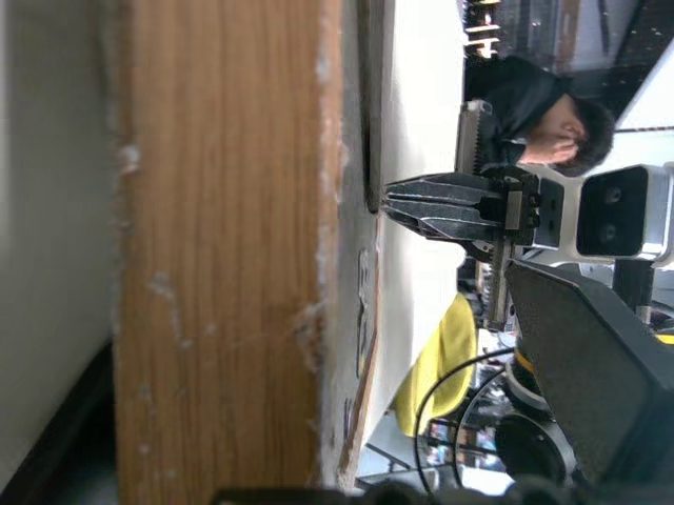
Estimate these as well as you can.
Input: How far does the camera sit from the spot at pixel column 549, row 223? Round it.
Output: 0.21 m
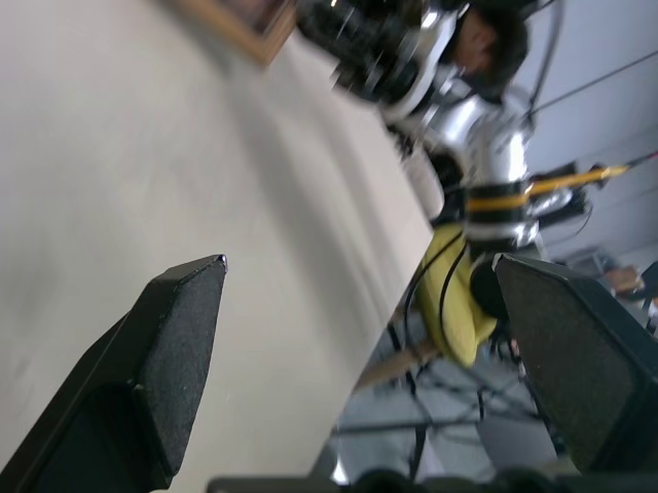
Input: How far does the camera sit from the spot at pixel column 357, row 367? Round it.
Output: 0.33 m
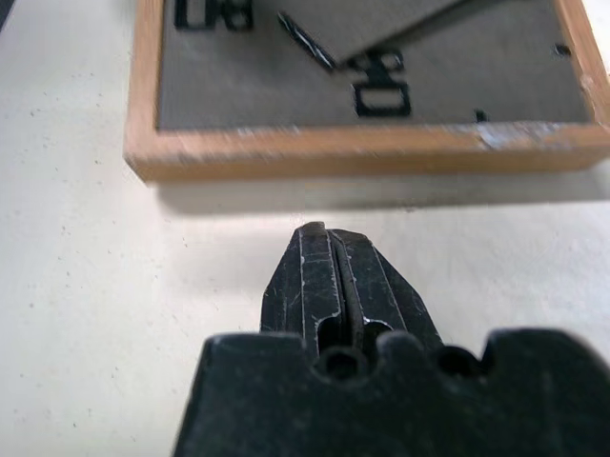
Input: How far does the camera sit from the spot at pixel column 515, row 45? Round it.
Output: 0.14 m
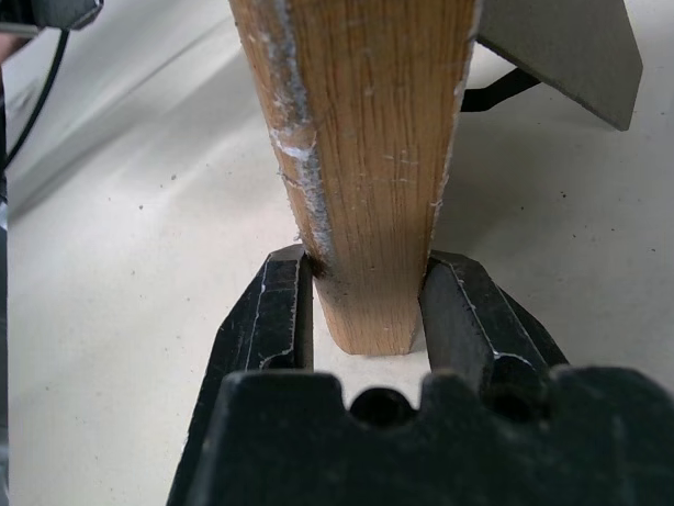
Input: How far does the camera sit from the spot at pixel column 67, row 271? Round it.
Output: 0.23 m
